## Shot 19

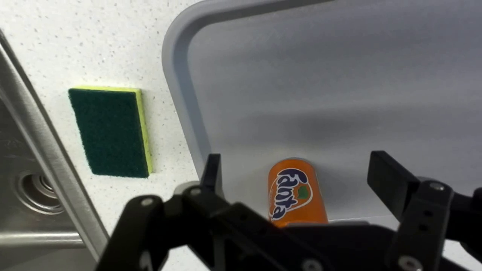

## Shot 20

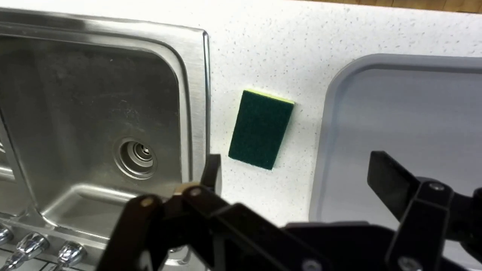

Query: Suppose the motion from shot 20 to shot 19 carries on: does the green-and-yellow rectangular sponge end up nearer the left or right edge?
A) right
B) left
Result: B
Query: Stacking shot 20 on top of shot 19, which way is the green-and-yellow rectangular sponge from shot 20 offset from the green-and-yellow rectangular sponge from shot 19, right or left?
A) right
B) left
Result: A
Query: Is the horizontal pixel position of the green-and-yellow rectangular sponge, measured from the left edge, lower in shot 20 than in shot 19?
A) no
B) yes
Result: A
